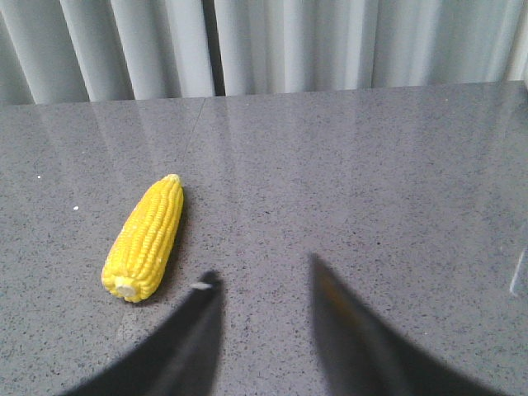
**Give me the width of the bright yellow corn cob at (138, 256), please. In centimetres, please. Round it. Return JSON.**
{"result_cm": 5}

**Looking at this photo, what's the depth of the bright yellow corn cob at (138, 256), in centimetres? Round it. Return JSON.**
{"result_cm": 35}

